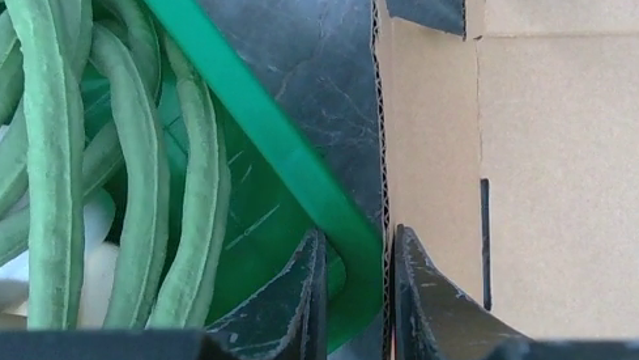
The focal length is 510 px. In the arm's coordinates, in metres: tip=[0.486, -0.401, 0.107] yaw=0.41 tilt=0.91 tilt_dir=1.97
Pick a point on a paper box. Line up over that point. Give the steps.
Paper box: at (582, 149)
Spot straight below the gripper: (364, 235)
Offset right in the image ≈ 0.098 m
Offset up in the image ≈ 0.033 m
Image right, in the arm's axes = (cos(yaw), sin(yaw)) = (cos(0.41), sin(0.41)) = (0.917, 0.399)
Image up, in the arm's axes = (-sin(yaw), cos(yaw)) = (-0.399, 0.917)
Move = offset right · image right + offset up · image up = 0.098 · (0.917, 0.399) + 0.033 · (-0.399, 0.917) = (0.077, 0.069) m
New position = tip + move = (0.486, -0.401) + (0.077, 0.069) = (0.563, -0.332) m
Distance to move = √(0.077² + 0.069²) = 0.103 m
Lined up before moving (within 0.02 m)? 0.103 ≥ 0.02, so no
